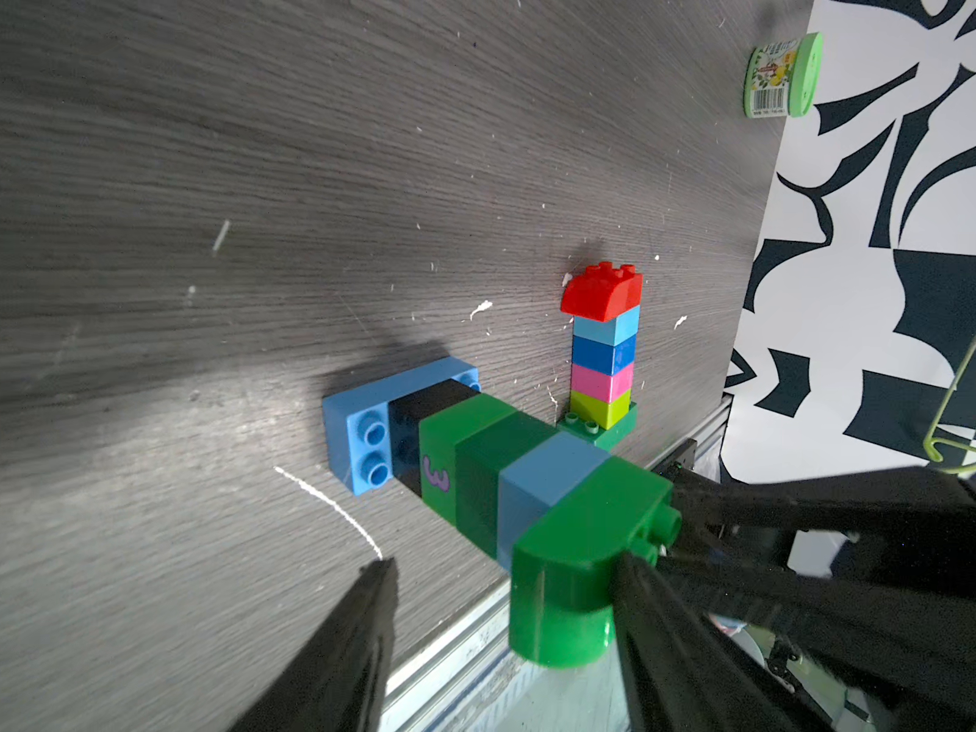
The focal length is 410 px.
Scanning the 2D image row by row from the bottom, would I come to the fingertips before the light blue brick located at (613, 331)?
yes
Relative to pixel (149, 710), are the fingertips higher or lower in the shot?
higher
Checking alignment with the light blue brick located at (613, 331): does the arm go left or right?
right
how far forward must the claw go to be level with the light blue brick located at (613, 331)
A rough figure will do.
roughly 17 centimetres
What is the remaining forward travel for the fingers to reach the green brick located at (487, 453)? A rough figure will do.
roughly 3 centimetres
